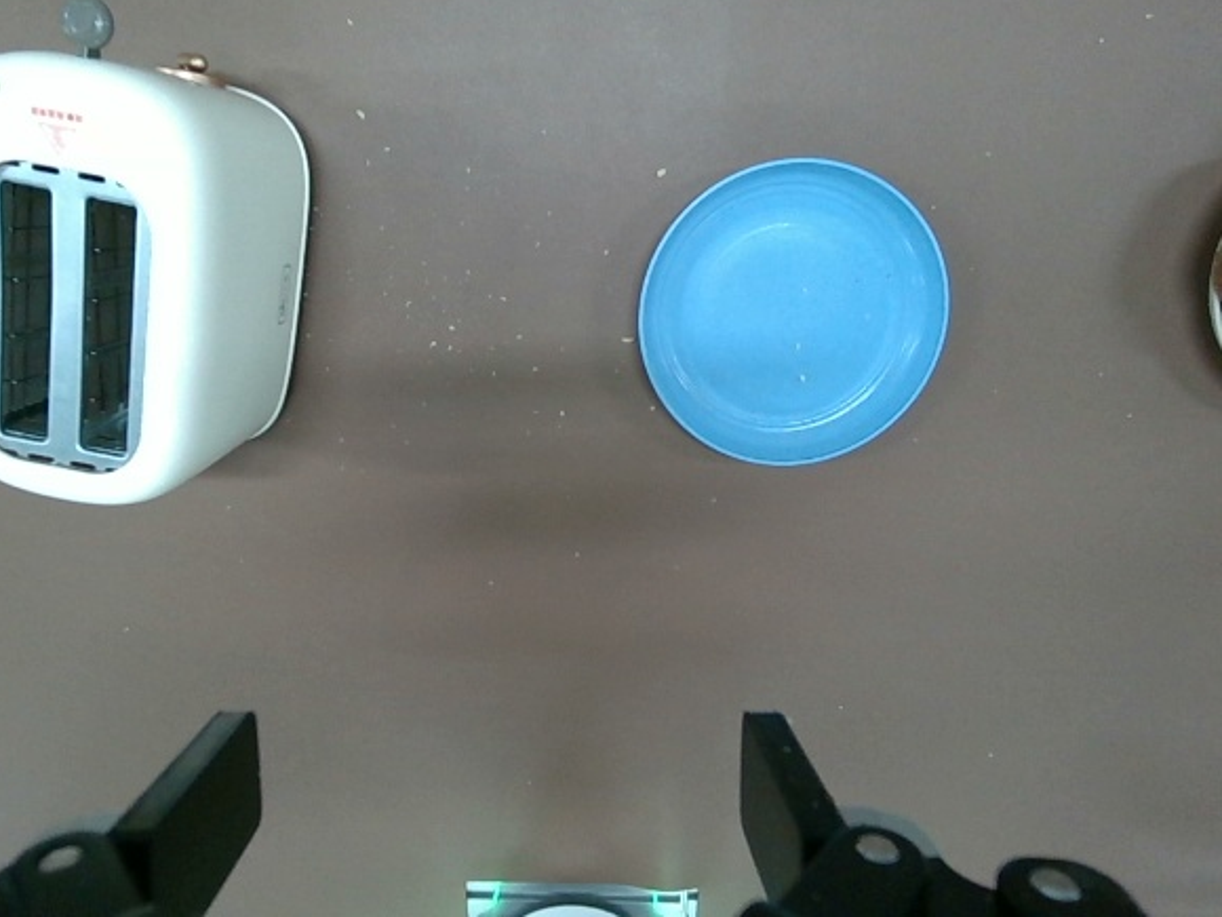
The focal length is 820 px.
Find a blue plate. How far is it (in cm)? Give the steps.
Position in the image: (793, 294)
Edge pixels: (681, 424), (906, 199)
Span in the image = √((906 - 681)² + (424 - 199)²) = 318 px
True span ≈ 20.0 cm
Depth = focal length · true span / span in the image = 820 · 20.0 / 318 = 51.6 cm
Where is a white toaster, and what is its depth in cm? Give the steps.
Position in the image: (123, 205)
Edge pixels: (115, 503), (128, 69)
Span in the image = √((128 - 115)² + (503 - 69)²) = 434 px
True span ≈ 21.3 cm
Depth = focal length · true span / span in the image = 820 · 21.3 / 434 = 40.2 cm
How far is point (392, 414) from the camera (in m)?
0.576
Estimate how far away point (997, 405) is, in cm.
56.1
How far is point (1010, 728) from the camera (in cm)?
62.9
